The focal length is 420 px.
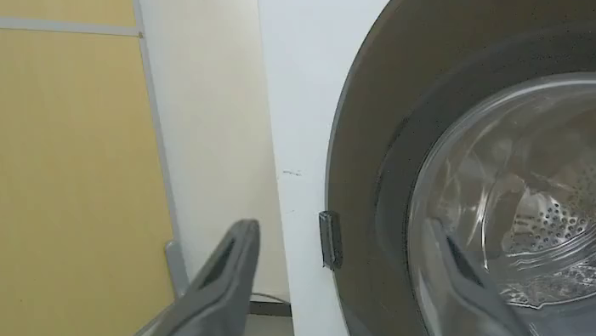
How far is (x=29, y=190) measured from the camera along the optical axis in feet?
2.565

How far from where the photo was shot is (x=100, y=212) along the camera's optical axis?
0.928m

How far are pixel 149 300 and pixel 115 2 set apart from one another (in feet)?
2.265

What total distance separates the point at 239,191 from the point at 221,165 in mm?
80

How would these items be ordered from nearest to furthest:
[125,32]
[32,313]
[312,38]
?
[312,38] < [32,313] < [125,32]

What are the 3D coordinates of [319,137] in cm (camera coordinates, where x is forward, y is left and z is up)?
(42.5, -2.1, 3.0)

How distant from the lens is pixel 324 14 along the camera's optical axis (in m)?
0.401

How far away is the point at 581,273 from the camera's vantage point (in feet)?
1.398

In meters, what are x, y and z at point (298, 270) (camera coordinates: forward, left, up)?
(0.470, 0.000, -0.117)

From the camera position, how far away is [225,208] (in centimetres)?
111.9

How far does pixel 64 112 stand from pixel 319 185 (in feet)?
2.049

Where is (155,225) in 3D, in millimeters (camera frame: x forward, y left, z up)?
(1085, 356, -148)

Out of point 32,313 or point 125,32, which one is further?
point 125,32

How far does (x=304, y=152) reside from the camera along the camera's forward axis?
1.426 feet

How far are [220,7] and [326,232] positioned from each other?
0.746 meters

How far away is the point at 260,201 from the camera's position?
1.089 m

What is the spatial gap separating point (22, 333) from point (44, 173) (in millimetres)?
289

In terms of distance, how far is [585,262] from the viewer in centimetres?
42.3

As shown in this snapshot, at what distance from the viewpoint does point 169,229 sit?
1.134 metres

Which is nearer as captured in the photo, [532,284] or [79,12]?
[532,284]

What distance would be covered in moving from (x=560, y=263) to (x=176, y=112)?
912 millimetres

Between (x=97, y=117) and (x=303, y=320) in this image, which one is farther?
(x=97, y=117)

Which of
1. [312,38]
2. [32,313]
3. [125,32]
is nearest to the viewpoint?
[312,38]
